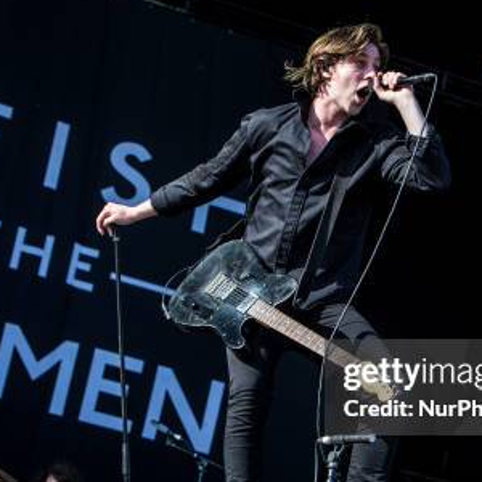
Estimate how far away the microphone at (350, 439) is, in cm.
328.7
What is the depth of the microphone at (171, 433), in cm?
664.1
